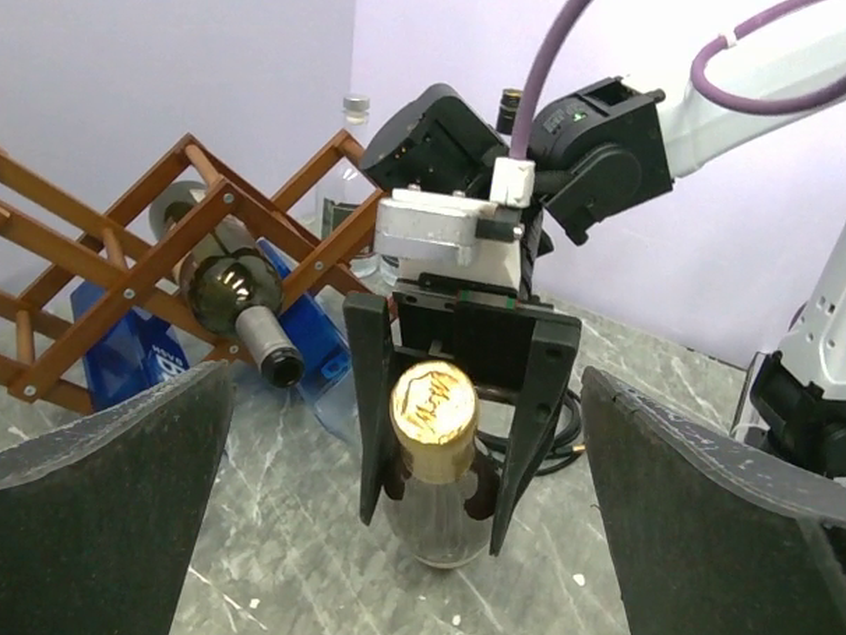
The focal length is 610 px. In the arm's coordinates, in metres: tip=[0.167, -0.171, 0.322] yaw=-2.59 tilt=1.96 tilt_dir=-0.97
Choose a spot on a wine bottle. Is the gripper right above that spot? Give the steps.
Wine bottle: pixel (441, 401)
Spot straight below the gripper: below the image
Gap right in the image ≈ 0.014 m
Gap up in the image ≈ 0.032 m
Image right, in the arm's axes = (cos(yaw), sin(yaw)) = (cos(-2.59), sin(-2.59)) = (-0.852, -0.524)
Image up, in the arm's axes = (-sin(yaw), cos(yaw)) = (0.524, -0.852)
Move = gap right × image right + gap up × image up = 0.014 × (-0.852, -0.524) + 0.032 × (0.524, -0.852) = (0.005, -0.035) m
Goal = tip + move = (0.167, -0.171) + (0.005, -0.035) = (0.172, -0.206) m
Length of the move = √(0.005² + (-0.035)²) = 0.035 m
Lined up (within 0.02 m)? 0.035 ≥ 0.02, so no
